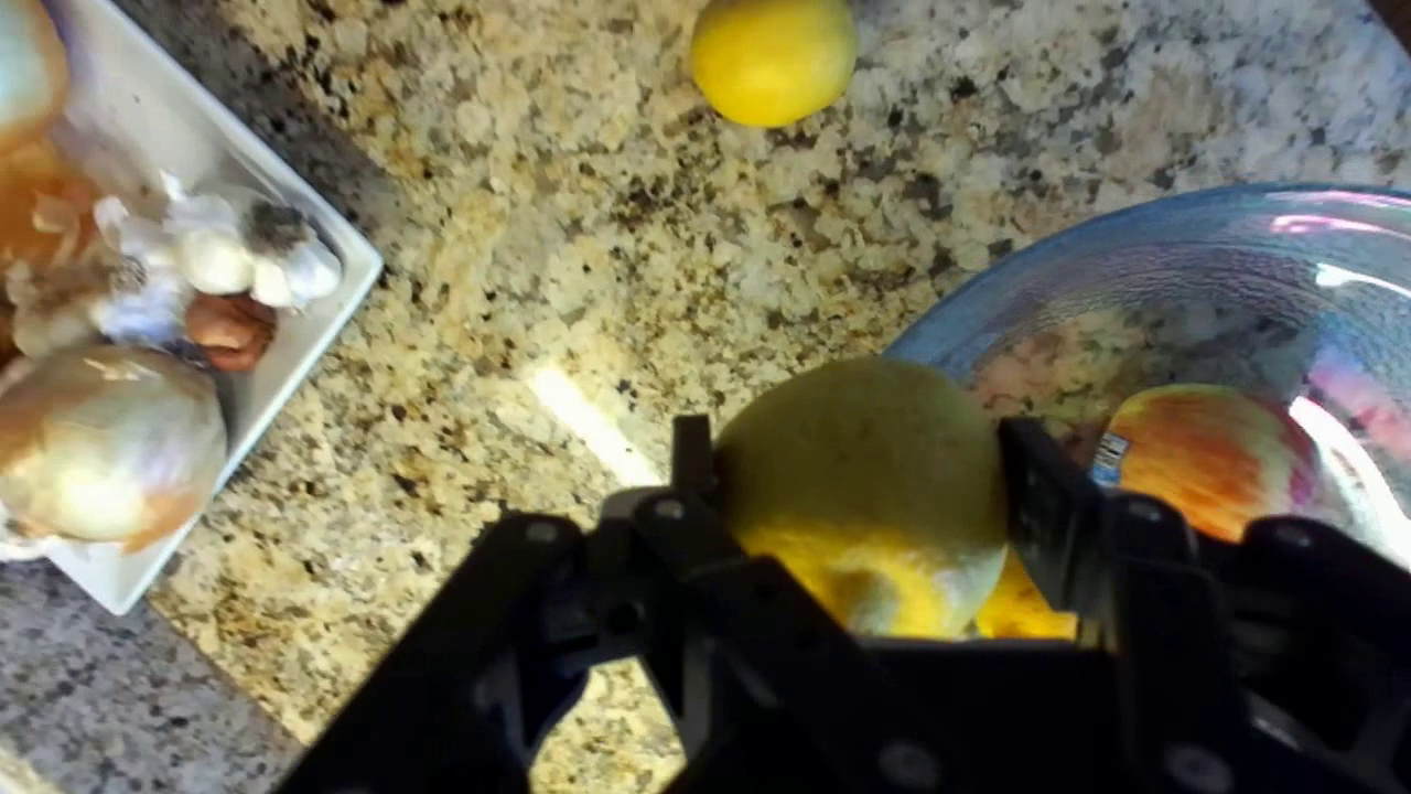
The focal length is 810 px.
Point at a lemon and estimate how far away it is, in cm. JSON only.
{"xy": [772, 45], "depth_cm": 28.3}
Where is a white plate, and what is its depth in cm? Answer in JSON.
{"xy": [139, 100], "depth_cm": 37.2}
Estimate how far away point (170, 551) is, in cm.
42.4
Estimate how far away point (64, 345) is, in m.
0.366
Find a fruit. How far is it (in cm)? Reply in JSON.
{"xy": [1203, 448], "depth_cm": 27.8}
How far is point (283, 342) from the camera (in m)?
0.386
